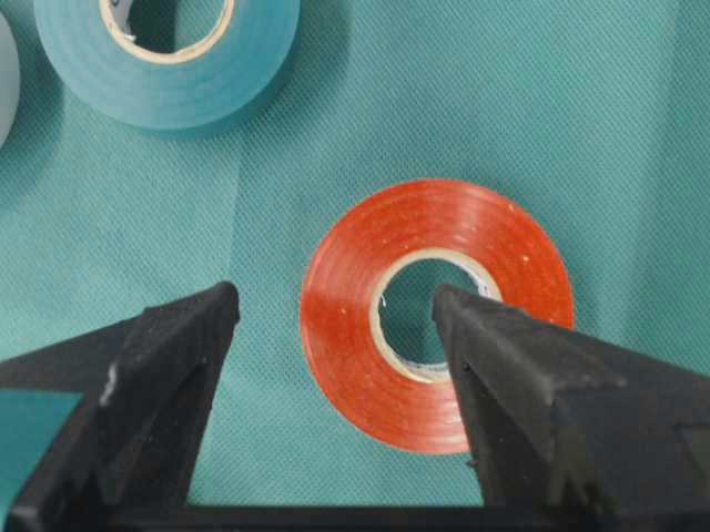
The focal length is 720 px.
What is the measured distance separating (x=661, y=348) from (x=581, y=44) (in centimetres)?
9.3

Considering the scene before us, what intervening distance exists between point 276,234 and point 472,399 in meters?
0.100

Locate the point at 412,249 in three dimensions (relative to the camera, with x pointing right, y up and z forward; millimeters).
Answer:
(16, 7, 196)

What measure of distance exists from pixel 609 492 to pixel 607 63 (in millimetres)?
168

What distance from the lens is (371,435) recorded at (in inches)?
7.71

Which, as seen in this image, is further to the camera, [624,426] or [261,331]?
[261,331]

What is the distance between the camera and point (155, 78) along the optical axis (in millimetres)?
195

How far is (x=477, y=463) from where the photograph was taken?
0.128 m

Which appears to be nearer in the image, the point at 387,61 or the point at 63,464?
the point at 63,464

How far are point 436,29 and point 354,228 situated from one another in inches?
2.67

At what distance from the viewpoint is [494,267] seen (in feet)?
0.642

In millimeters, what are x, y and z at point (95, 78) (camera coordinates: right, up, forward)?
(-69, 54, 195)

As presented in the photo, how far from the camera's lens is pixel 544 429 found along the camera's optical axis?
94 millimetres

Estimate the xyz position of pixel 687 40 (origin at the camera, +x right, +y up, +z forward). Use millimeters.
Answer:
(99, 70, 213)

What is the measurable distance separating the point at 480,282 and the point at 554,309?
0.070 feet

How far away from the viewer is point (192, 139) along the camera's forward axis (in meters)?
0.206

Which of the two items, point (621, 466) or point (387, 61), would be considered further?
point (387, 61)

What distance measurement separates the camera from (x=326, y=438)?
0.701 ft

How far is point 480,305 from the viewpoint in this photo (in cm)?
13.2

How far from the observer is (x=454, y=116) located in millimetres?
214

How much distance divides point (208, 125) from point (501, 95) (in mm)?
86
